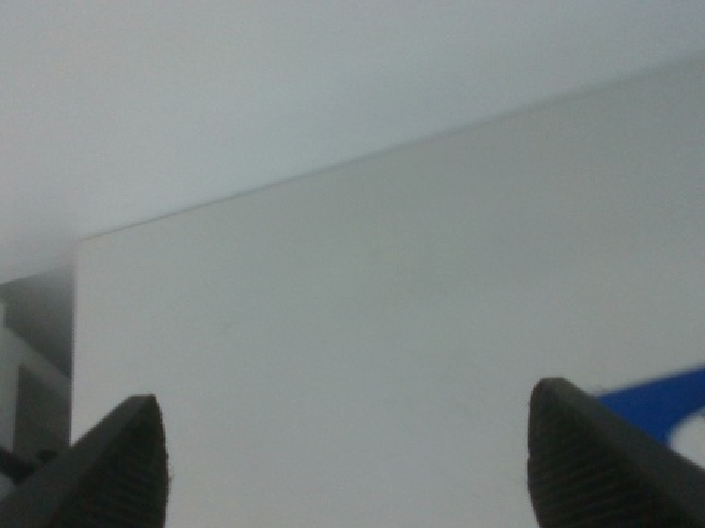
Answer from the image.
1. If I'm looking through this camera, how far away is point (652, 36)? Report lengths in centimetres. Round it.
67 centimetres
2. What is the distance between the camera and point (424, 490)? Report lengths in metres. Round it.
0.48 metres
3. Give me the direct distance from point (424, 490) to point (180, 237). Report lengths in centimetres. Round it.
35 centimetres
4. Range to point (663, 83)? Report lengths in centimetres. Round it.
69 centimetres
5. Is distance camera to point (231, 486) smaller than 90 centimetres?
yes
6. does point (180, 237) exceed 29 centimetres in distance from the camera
yes
